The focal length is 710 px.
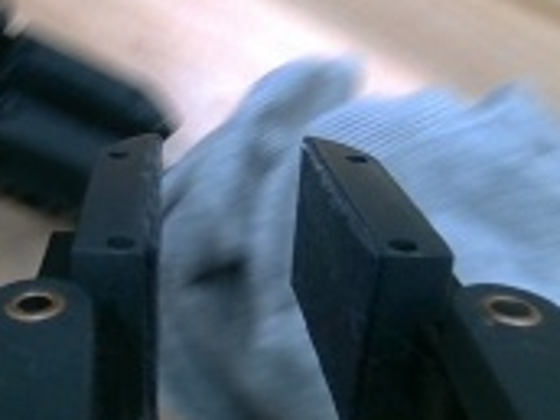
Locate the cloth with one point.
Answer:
[395, 174]

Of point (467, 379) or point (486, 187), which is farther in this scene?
point (486, 187)

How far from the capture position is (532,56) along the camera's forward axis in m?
0.20

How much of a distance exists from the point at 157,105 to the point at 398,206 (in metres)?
0.09

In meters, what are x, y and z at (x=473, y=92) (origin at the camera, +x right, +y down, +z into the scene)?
(0.049, -0.030, 0.189)

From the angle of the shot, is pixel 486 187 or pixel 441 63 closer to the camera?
pixel 486 187

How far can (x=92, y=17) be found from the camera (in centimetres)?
19.8

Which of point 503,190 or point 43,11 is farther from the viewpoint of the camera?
point 43,11

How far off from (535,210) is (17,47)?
0.357 feet

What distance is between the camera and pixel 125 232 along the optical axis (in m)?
0.07

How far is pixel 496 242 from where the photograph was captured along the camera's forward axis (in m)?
0.15

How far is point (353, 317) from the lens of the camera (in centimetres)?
7.7

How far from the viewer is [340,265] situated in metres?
0.08

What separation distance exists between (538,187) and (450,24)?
7.4 cm

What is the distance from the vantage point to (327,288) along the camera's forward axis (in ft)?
0.28

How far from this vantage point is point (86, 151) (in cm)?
14.0

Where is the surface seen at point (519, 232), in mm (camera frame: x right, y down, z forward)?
(46, 4, 147)
